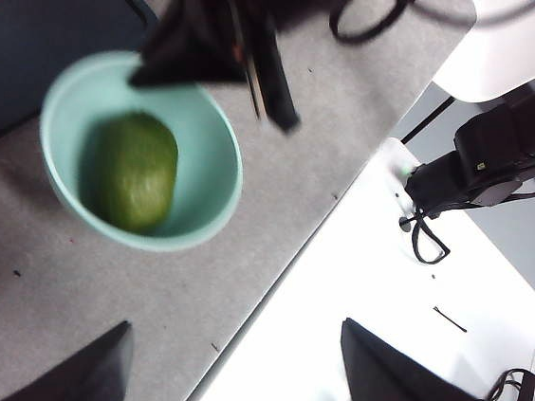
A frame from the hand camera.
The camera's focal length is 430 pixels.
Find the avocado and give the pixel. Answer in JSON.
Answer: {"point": [138, 173]}
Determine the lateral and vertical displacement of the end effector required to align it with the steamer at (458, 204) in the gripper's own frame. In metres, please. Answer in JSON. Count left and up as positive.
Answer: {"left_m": null, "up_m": null}
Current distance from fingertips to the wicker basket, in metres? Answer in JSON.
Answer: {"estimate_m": null}
